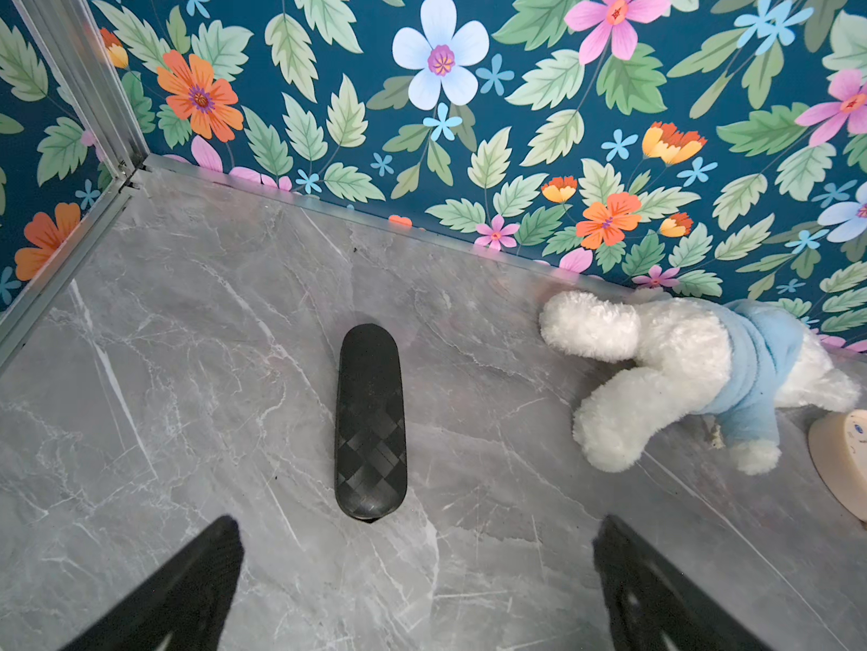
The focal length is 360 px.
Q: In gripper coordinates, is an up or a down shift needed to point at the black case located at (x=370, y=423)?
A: Move down.
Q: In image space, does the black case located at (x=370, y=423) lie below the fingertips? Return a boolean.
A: False.
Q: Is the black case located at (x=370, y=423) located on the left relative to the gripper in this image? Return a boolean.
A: True
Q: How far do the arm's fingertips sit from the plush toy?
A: Something like 36.9 cm.
